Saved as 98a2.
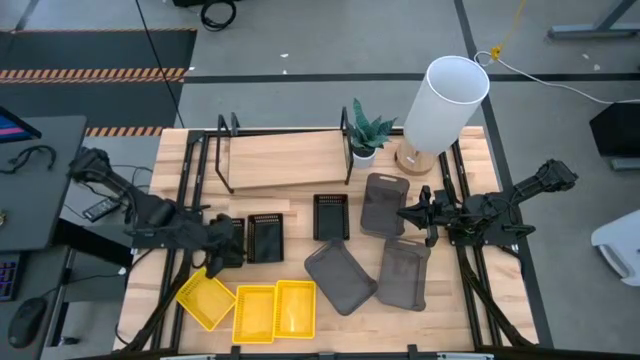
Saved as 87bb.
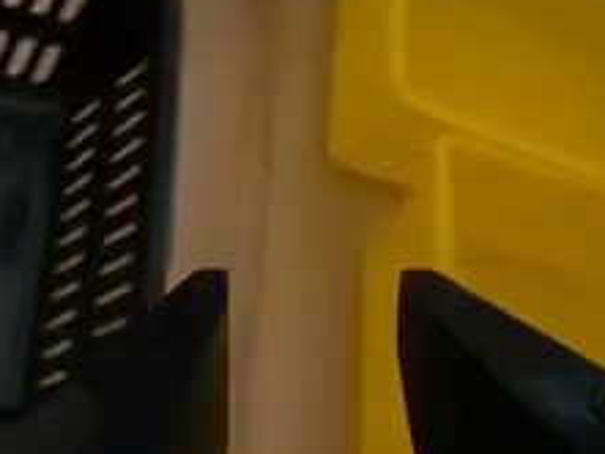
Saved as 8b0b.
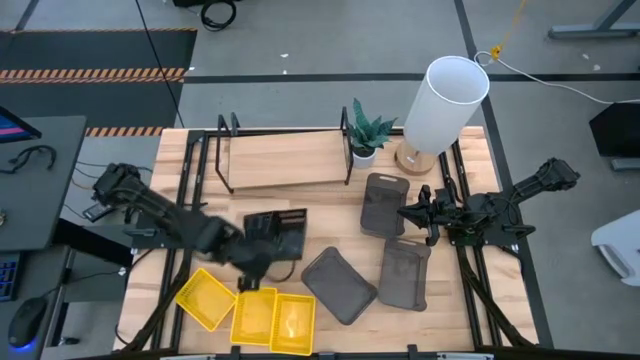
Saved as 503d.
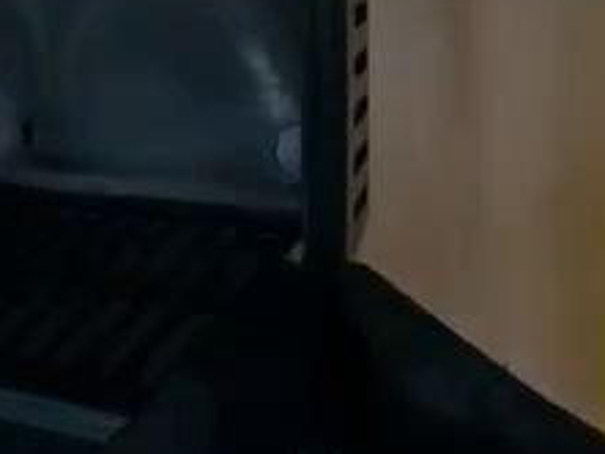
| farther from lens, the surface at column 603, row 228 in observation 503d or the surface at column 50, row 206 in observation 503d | The surface at column 603, row 228 in observation 503d. |
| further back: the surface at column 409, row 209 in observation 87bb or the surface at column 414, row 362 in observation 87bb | The surface at column 409, row 209 in observation 87bb. |
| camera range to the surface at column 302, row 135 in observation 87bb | 275 mm. |
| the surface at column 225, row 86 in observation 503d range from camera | 150 mm. |
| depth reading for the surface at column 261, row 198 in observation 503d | 155 mm. |
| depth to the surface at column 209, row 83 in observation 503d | 151 mm. |
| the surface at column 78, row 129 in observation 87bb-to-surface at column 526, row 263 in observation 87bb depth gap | 69 mm. |
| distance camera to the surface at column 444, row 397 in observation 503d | 73 mm. |
